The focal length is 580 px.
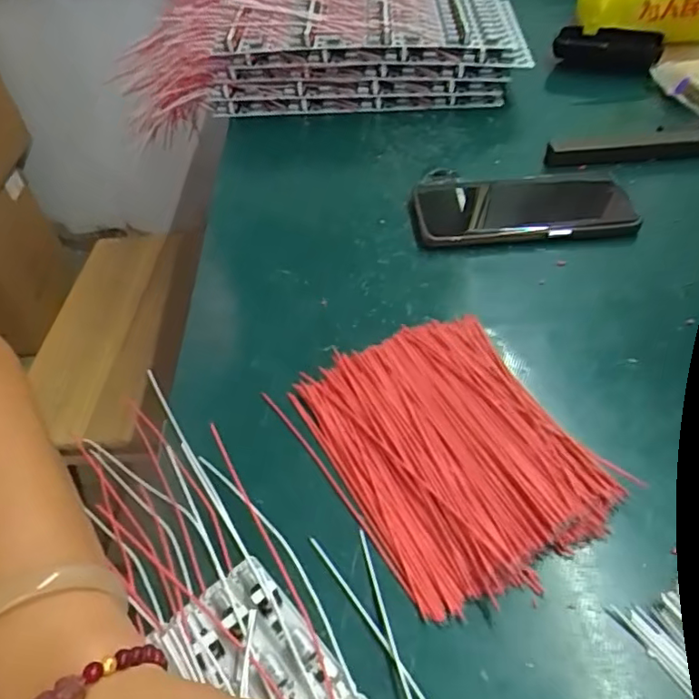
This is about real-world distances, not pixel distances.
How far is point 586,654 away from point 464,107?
19.57 inches

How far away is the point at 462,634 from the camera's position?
0.251 meters

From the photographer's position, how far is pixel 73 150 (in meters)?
1.454

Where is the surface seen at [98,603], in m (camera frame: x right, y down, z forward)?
(-0.092, 0.093, 0.214)

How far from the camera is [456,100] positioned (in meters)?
0.574

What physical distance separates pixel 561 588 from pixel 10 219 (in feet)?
4.691

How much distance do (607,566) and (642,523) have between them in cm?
3.0

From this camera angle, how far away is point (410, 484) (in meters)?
0.289

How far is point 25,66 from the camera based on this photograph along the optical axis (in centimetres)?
129.8

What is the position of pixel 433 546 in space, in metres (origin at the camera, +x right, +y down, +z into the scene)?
(0.039, 0.092, 0.273)

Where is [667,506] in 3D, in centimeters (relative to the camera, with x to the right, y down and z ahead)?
(15.6, 7.7, 28.6)

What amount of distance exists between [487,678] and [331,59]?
1.747 ft

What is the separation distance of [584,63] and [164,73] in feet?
1.455

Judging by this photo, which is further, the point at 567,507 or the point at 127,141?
the point at 127,141

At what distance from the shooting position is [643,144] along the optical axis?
0.488 meters

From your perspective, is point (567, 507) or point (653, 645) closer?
point (653, 645)

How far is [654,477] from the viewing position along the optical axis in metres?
0.295

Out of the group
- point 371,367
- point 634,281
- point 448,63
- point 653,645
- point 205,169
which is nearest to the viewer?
point 653,645

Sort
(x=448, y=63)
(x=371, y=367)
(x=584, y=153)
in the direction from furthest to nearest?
(x=448, y=63) > (x=584, y=153) > (x=371, y=367)

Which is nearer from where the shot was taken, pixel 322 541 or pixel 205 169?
pixel 322 541

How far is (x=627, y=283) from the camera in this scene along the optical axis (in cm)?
40.3

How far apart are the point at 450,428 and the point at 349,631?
111mm

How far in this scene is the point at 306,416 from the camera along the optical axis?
33.0 cm
